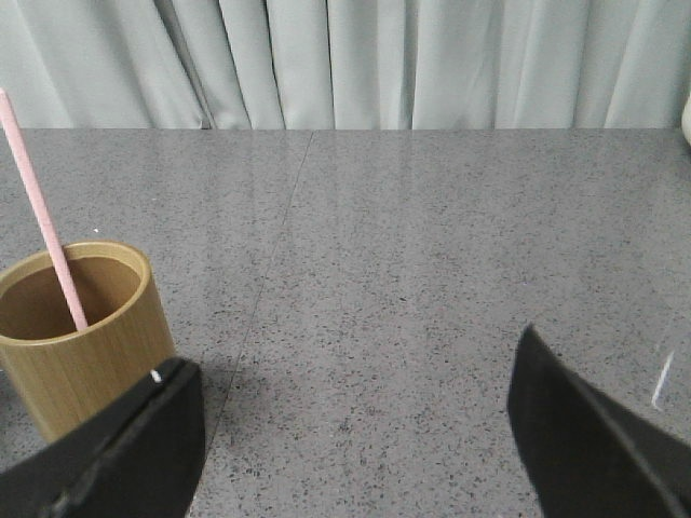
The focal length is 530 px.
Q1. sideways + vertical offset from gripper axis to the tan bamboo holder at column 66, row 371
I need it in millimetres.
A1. 132 millimetres left / 71 millimetres down

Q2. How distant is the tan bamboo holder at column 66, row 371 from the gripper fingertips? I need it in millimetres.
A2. 188 millimetres

